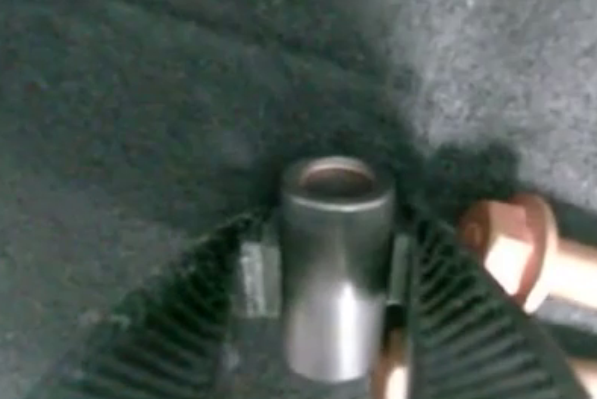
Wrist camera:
1. How long would the dark sleeve at (x=335, y=275) be if I held it up to a ruler?
4.2 cm.
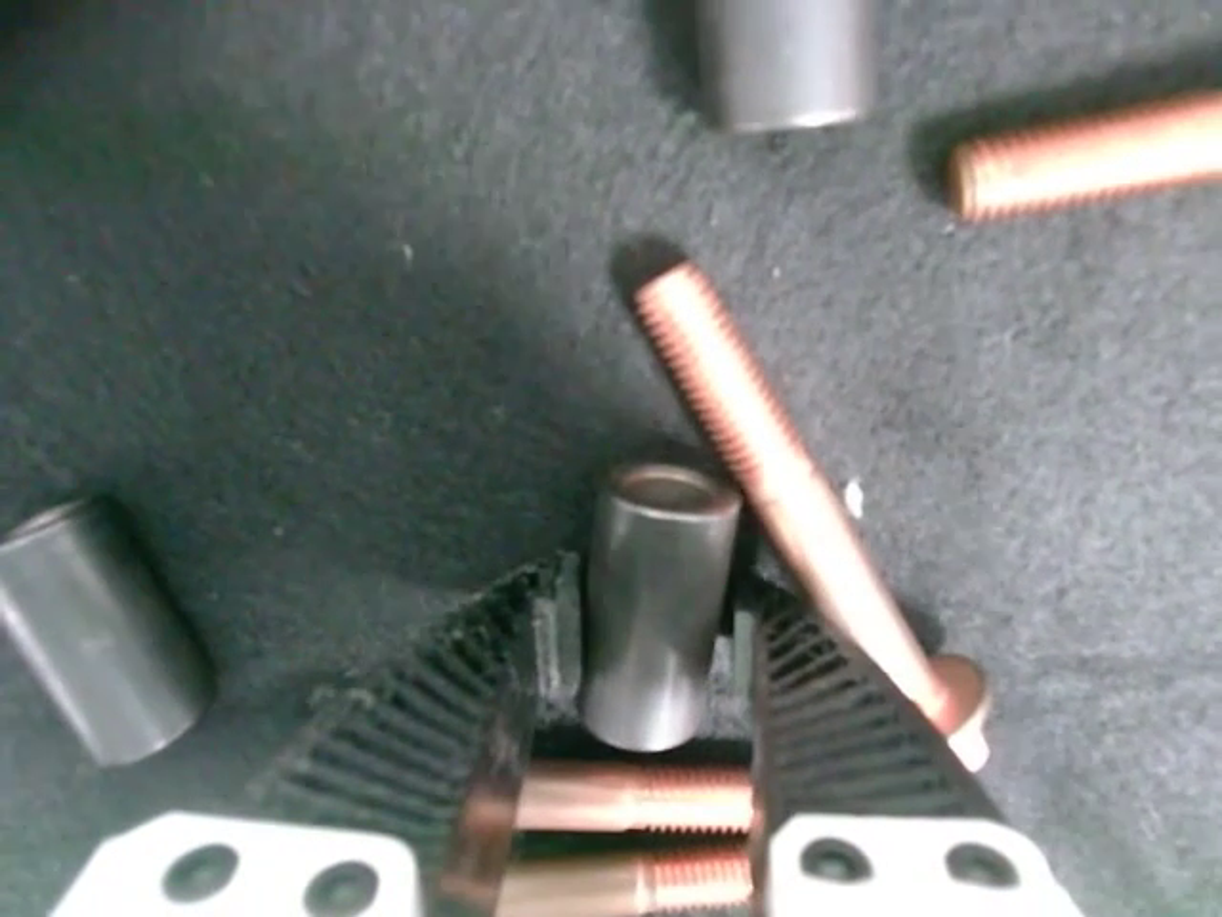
2. How long would the sleeve at (x=659, y=602) be if I held it up to a ruler?
4.3 cm.
